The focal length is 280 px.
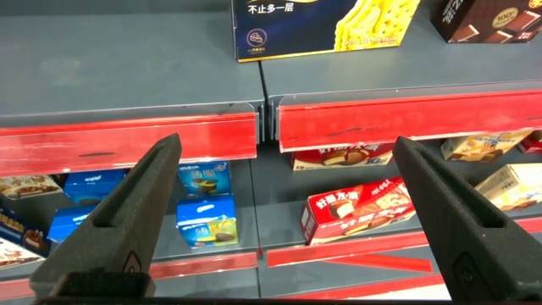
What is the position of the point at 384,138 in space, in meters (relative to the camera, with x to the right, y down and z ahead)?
(0.098, -0.012, 0.238)

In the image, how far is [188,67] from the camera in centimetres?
23.5

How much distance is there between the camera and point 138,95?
21.5 centimetres

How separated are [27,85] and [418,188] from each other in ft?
0.92

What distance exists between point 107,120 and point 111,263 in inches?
6.70

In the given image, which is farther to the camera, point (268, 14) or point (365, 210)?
point (365, 210)

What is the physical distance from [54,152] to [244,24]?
0.17 meters

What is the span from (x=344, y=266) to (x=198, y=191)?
1.132ft

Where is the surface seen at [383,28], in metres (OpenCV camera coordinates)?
(0.098, -0.108, 0.242)

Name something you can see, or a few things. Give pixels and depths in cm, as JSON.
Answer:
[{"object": "dark blue cracker box", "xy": [326, 25], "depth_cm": 23.0}]

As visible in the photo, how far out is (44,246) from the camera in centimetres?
49.9

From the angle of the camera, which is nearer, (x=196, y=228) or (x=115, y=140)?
(x=115, y=140)

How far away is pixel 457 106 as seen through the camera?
0.755 ft

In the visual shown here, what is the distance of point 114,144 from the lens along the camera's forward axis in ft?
0.69

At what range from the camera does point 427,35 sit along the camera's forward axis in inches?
10.76

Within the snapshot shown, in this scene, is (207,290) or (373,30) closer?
(373,30)

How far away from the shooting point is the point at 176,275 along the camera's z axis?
1.768ft

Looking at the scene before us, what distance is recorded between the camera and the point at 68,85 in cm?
21.9
